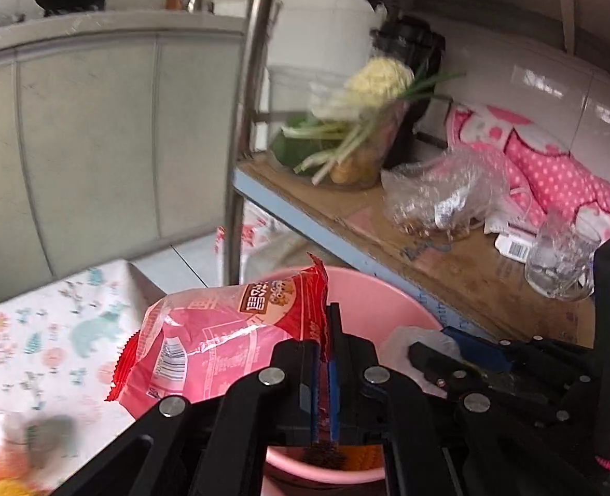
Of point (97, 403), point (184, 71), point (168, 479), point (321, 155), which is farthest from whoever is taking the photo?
point (184, 71)

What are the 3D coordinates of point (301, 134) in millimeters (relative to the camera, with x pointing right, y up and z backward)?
(-6, 152, -413)

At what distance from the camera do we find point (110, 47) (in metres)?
0.57

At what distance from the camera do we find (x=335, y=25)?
0.71 metres

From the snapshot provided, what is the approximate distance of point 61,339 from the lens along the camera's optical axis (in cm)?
21.6

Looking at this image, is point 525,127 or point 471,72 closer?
point 525,127

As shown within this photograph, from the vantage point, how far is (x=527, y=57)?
1.384ft

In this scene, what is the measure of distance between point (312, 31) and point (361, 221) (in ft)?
2.28

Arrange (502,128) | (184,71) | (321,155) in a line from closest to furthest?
(321,155) < (502,128) < (184,71)

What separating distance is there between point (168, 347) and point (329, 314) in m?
0.08

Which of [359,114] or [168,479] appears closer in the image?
[168,479]

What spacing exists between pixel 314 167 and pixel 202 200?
28.84 inches

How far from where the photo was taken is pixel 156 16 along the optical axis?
592 mm

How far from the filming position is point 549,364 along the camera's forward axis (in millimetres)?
137

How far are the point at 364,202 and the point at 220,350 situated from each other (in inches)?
13.20

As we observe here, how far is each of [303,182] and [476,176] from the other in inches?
9.35

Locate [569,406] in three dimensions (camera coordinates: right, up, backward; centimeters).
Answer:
(12.1, -7.7, -9.7)

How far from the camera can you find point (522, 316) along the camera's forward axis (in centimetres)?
27.6

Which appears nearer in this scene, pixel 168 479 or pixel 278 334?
pixel 168 479

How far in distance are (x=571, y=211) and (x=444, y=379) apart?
428 mm

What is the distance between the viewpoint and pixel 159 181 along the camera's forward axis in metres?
0.90

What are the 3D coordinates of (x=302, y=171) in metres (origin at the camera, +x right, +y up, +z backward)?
(-0.004, 0.106, -0.437)

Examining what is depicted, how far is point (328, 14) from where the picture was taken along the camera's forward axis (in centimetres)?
70.7
